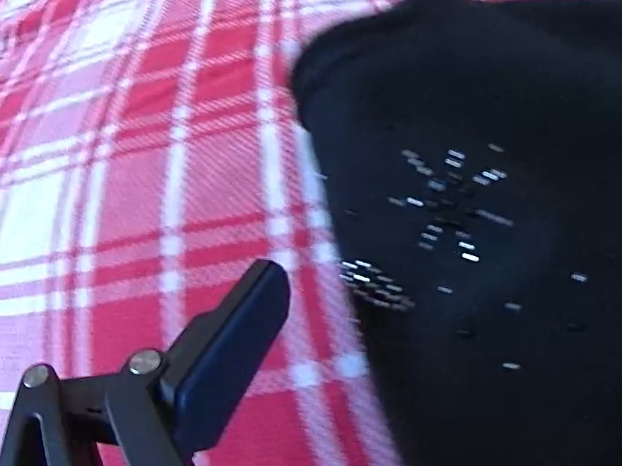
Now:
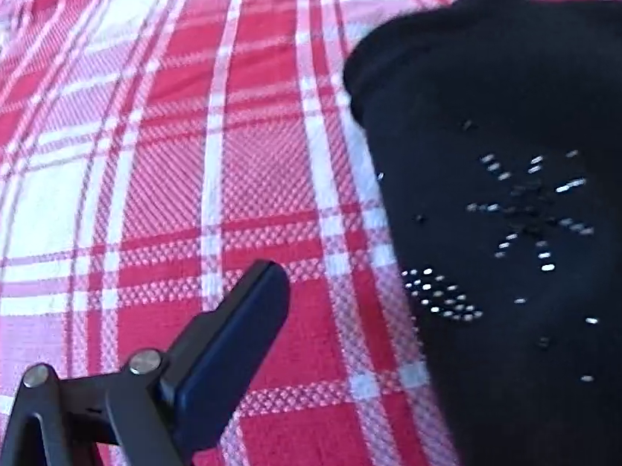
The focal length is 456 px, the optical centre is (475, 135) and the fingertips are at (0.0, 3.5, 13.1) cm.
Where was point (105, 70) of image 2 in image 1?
[83, 88]
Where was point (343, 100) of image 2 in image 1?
[293, 108]
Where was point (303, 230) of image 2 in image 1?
[254, 230]
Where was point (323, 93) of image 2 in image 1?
[279, 103]
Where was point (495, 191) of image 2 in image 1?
[416, 184]
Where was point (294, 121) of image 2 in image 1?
[250, 130]
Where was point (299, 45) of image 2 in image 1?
[259, 58]
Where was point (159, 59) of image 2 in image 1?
[133, 75]
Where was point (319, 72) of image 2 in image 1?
[277, 83]
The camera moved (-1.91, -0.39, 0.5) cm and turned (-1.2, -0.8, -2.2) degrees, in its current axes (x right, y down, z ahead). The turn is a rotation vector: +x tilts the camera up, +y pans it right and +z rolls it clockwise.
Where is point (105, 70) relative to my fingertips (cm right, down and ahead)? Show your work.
In image 1: (83, 88)
Lens distortion: too large to triangulate
Estimated depth ≈ 18.4 cm
Right of the camera ≈ -20.0 cm
Down from the camera ≈ -3.5 cm
Offset = (right, down, depth) − fingertips = (-20.0, -3.5, 18.4) − (0.0, 3.5, 13.1) = (-20.0, -7.0, 5.3) cm
Between the fingers? no
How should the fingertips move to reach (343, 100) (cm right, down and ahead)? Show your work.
In image 1: (293, 108)
Lens distortion: too large to triangulate
Estimated depth ≈ 18.1 cm
Right of the camera ≈ -5.4 cm
Down from the camera ≈ -1.4 cm
Offset = (right, down, depth) − fingertips = (-5.4, -1.4, 18.1) − (0.0, 3.5, 13.1) = (-5.4, -4.9, 5.0) cm
Between the fingers? no
